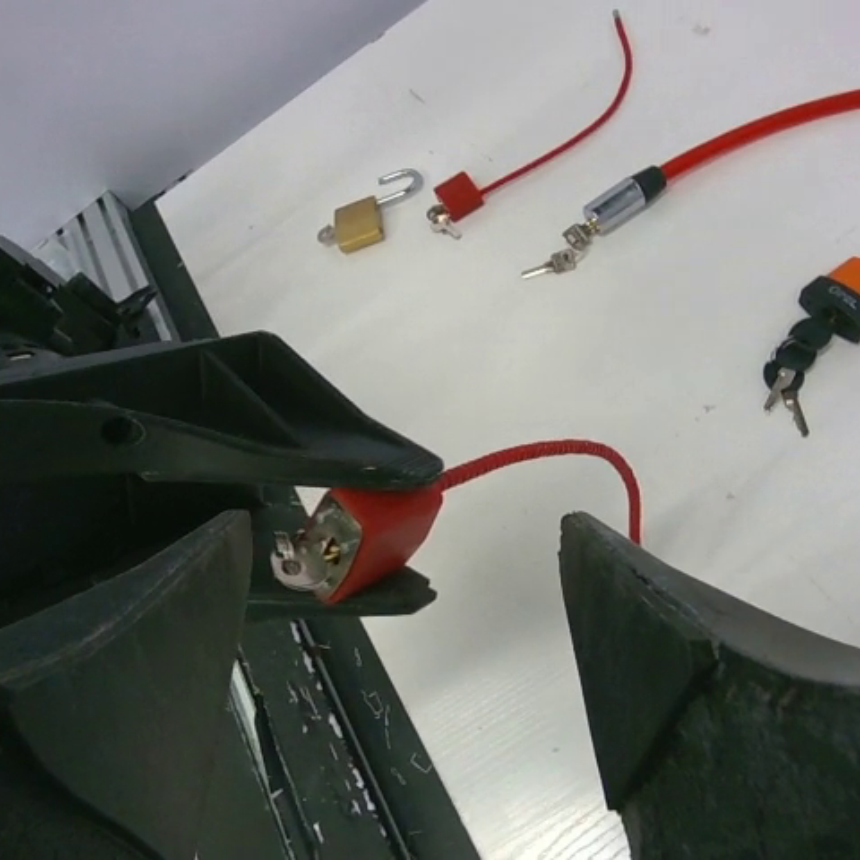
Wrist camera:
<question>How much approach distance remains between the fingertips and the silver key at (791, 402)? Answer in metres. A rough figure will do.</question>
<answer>0.21 metres ahead.</answer>
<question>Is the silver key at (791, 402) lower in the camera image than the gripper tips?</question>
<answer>No.</answer>
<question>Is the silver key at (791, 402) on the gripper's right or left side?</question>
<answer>Hmm, right.</answer>
